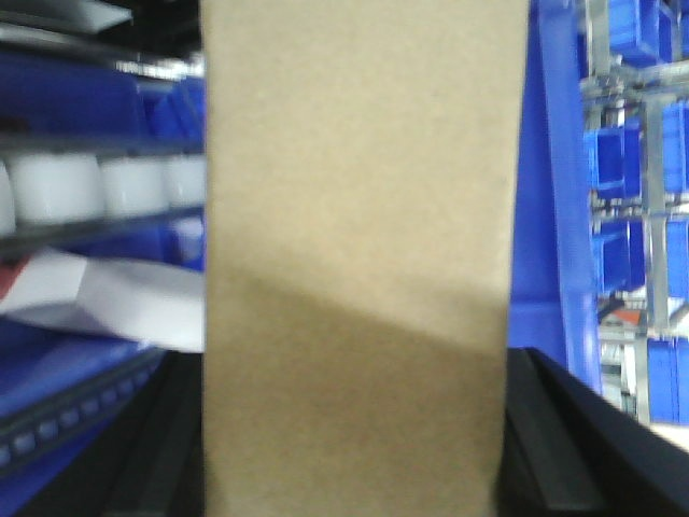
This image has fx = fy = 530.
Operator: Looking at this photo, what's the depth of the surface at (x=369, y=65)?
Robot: 0.081m
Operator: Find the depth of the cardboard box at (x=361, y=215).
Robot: 0.083m
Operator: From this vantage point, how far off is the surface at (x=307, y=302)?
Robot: 0.084m
